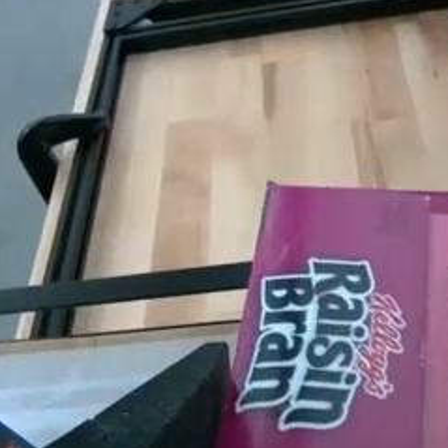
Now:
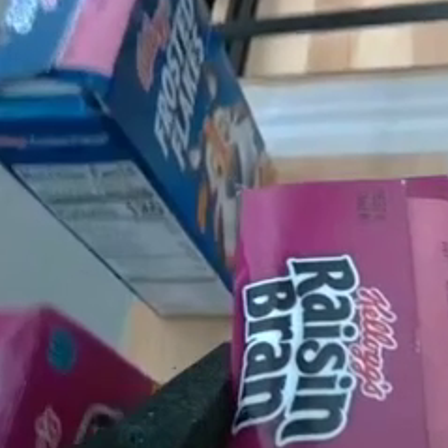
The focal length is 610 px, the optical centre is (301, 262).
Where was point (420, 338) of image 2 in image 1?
moved
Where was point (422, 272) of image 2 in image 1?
moved
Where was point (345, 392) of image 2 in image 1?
moved
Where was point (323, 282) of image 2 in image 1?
moved
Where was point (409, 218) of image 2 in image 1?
moved
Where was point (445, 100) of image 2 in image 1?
hidden
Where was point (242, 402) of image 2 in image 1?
on the gripper
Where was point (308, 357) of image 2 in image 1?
moved
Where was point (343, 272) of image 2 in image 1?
moved
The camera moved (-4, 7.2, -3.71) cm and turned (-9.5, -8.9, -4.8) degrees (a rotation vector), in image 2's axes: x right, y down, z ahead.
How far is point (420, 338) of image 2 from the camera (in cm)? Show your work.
Same point in image 1: it moved, so can't triangulate
Estimated depth ≈ 8.1 cm
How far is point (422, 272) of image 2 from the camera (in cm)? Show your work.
Same point in image 1: it moved, so can't triangulate
Estimated depth ≈ 8.5 cm
